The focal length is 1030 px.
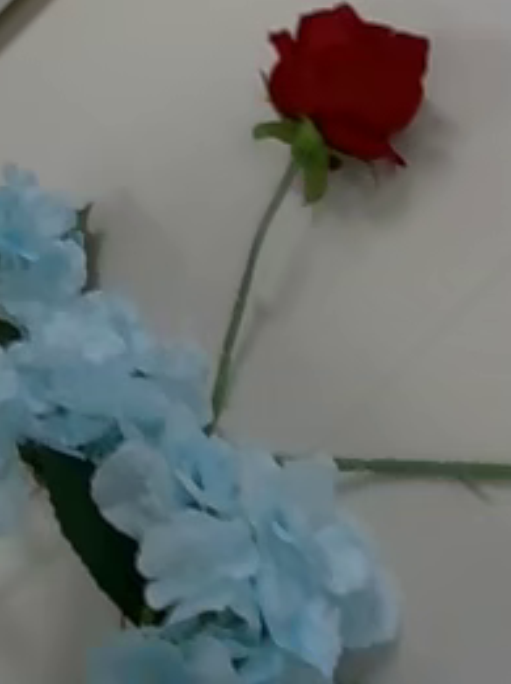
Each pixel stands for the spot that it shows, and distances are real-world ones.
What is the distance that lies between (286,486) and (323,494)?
0.084 feet

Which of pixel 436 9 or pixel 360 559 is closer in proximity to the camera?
pixel 360 559

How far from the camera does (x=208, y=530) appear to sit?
1.248 ft

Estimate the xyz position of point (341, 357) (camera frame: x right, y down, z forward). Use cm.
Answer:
(4.0, 0.7, 50.1)

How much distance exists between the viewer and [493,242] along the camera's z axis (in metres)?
0.484

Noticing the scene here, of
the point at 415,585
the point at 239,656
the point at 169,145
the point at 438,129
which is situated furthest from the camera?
the point at 169,145

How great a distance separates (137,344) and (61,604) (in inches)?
5.50

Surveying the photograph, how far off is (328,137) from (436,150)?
2.21 inches

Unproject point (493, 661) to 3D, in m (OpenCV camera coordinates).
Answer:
(0.087, 0.119, 0.408)

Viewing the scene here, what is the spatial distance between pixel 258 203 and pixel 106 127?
0.527 ft

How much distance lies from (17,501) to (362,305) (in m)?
0.188

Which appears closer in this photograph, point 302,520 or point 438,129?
point 302,520

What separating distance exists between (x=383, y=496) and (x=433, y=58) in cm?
23.7

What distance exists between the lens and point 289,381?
512 millimetres

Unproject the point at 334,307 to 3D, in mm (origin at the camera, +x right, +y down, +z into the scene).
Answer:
(37, -17, 516)

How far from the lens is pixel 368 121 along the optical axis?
505mm

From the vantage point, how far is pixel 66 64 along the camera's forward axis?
2.422 feet

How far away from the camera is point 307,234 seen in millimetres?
545

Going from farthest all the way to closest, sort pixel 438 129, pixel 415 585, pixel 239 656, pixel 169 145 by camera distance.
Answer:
pixel 169 145, pixel 438 129, pixel 415 585, pixel 239 656

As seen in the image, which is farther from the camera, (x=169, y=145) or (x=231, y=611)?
(x=169, y=145)

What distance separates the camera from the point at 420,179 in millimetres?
521

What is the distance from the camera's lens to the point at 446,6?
563 millimetres

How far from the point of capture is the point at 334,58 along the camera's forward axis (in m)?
0.494
